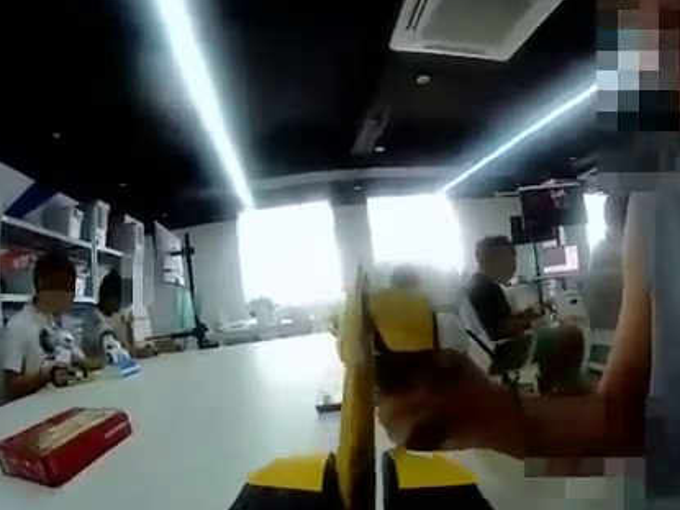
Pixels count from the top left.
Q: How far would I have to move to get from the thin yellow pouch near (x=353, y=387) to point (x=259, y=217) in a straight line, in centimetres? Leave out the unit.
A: 545
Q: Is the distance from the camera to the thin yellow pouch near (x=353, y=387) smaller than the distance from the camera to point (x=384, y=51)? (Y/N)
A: Y
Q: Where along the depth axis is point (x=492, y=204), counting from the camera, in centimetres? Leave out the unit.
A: 541
